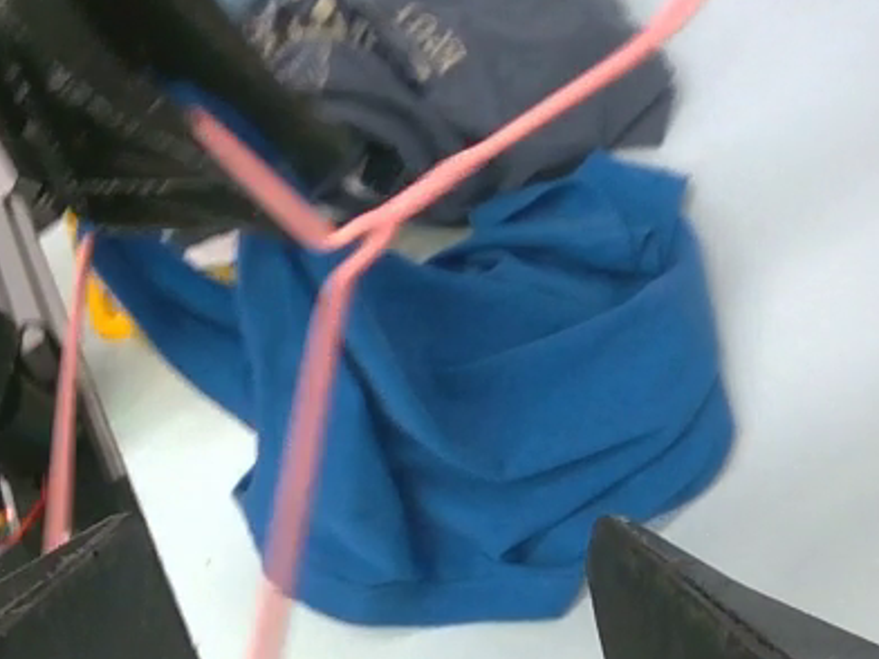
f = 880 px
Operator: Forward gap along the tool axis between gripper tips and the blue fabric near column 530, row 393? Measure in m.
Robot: 0.222 metres
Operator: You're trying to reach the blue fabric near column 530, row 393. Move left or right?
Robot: Right
